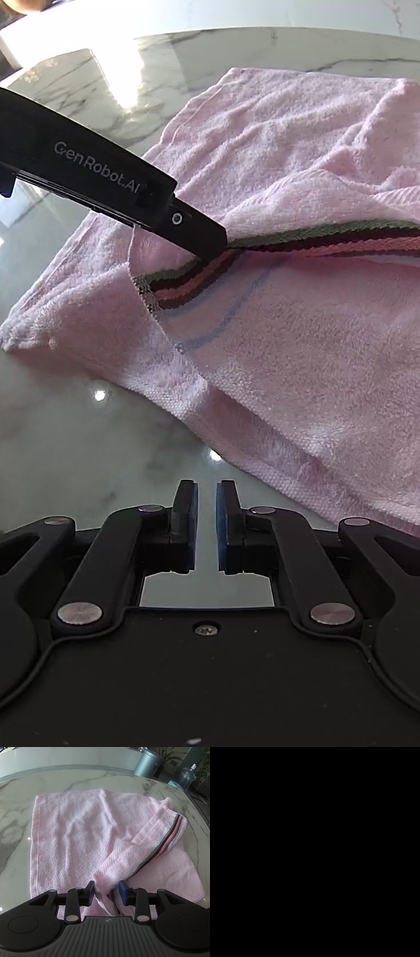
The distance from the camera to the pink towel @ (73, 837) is 8.4 inches.
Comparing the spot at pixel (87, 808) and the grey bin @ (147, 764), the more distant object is the grey bin @ (147, 764).
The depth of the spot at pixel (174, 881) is 7.4 inches.
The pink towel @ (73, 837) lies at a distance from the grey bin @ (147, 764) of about 53.6 inches.
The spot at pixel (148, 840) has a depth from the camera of 8.2 inches.
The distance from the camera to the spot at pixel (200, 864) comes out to 11.0 inches.
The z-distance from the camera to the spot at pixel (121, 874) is 6.2 inches.
